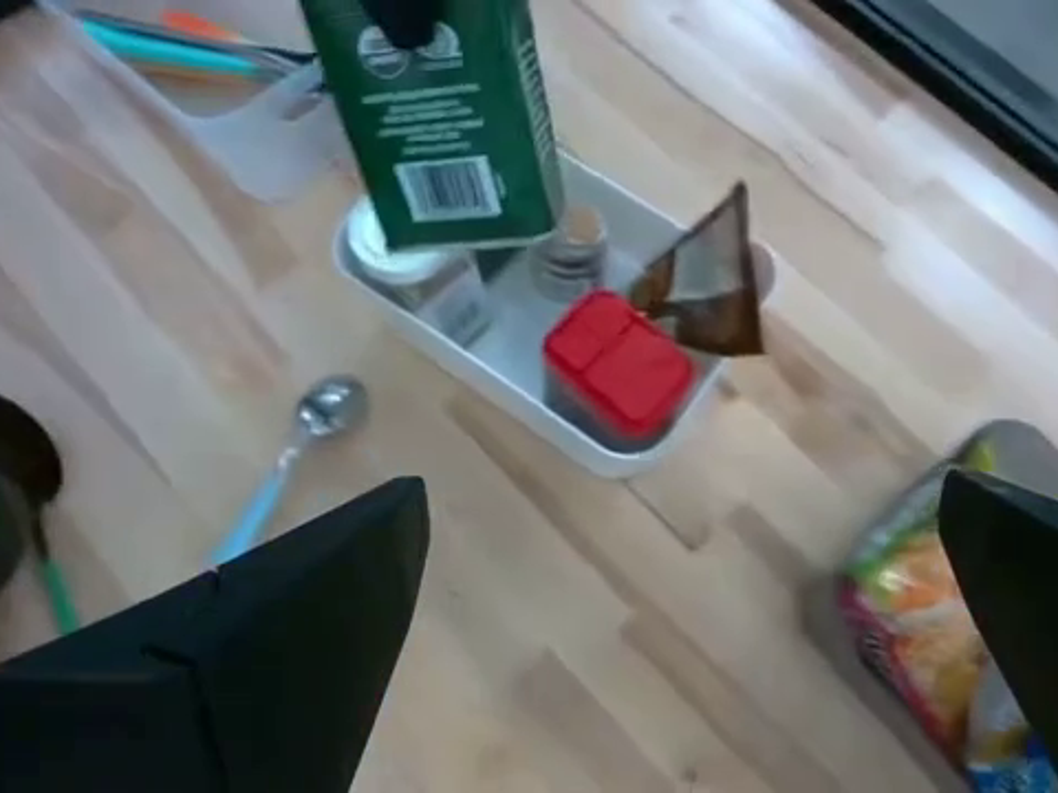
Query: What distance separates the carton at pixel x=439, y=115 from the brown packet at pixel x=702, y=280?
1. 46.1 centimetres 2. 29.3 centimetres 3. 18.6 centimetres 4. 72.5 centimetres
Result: 3
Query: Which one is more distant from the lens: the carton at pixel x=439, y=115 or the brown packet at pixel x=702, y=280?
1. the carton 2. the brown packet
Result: 2
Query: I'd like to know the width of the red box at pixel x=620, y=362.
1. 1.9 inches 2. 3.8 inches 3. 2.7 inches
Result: 3
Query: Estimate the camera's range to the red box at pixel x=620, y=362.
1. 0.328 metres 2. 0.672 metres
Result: 1
